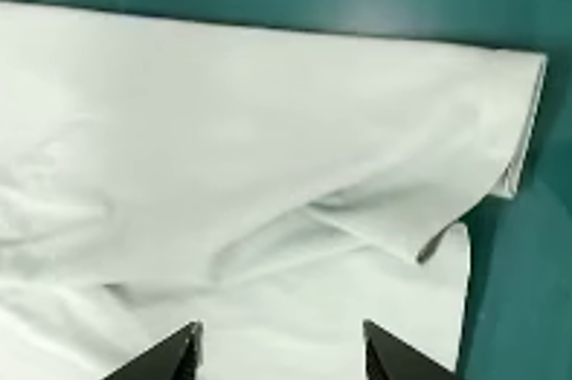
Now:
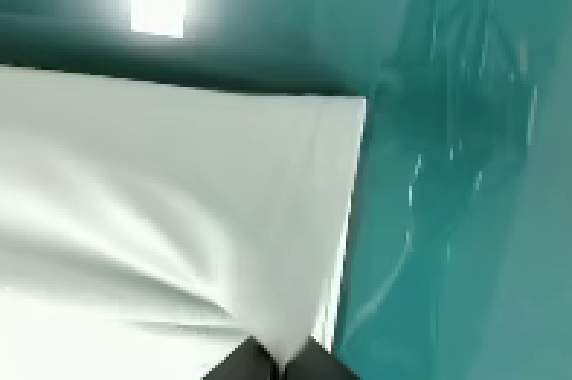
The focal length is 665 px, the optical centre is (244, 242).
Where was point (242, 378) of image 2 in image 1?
on the gripper
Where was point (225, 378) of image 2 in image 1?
on the gripper
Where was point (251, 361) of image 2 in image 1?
on the gripper
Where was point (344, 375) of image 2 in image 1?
on the gripper
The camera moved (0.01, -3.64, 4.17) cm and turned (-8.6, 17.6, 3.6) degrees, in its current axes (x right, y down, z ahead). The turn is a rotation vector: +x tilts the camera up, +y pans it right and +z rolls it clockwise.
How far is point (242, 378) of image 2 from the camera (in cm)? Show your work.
Same point in image 1: it moves with the camera, so can't triangulate
Estimated depth ≈ 13.2 cm
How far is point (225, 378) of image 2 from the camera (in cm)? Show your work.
Same point in image 1: it moves with the camera, so can't triangulate
Estimated depth ≈ 13.0 cm
